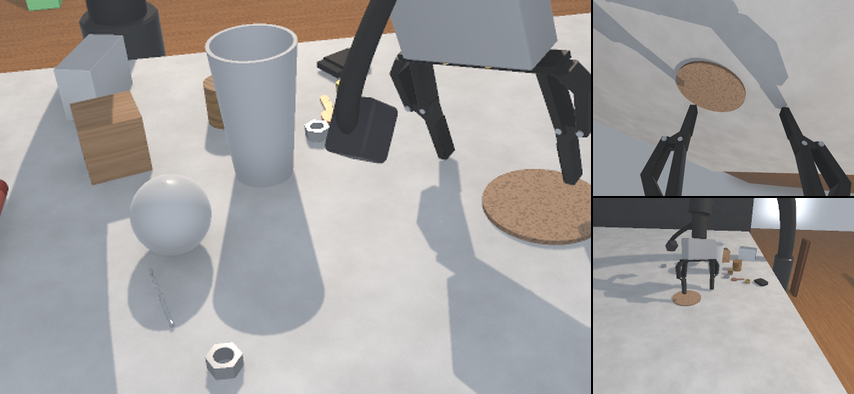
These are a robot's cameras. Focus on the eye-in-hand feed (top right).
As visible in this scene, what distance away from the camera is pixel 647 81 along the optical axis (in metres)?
0.203

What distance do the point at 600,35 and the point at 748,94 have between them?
0.174 metres

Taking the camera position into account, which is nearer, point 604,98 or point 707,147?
point 604,98

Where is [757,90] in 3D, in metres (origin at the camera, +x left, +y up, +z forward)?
(-0.039, 0.009, 0.163)

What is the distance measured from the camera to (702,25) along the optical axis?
0.119m

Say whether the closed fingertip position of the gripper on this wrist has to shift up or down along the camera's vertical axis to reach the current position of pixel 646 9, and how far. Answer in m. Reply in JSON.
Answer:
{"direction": "up", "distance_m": 0.088}

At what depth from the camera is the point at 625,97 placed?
0.858 feet

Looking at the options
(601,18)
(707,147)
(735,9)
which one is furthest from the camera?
(707,147)

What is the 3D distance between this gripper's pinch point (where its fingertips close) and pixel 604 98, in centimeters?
27.9

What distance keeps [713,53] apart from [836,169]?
141 mm

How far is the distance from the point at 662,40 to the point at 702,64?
0.144 ft

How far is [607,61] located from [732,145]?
266mm

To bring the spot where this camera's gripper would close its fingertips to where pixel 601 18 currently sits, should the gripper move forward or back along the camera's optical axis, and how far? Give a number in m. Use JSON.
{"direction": "back", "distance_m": 0.038}

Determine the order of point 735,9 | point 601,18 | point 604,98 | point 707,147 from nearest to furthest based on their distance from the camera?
1. point 735,9
2. point 601,18
3. point 604,98
4. point 707,147

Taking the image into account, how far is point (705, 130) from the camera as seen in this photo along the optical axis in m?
0.293

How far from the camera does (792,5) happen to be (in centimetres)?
9.3

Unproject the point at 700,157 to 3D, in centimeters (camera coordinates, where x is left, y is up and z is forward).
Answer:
(8.0, -20.5, 49.4)

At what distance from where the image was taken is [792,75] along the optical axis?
13.6cm

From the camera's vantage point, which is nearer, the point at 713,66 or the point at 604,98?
the point at 713,66

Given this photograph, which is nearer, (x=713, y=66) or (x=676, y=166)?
(x=676, y=166)

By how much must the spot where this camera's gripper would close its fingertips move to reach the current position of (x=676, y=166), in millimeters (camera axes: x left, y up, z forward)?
(55, -39, -62)

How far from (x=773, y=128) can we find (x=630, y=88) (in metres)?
0.232

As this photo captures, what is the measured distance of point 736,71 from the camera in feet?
0.488

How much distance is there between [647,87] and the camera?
0.216 metres

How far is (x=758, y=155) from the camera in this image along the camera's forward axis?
334 millimetres

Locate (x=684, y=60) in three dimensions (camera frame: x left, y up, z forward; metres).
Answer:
(0.041, 0.040, 0.155)

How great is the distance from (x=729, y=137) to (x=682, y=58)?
0.625ft
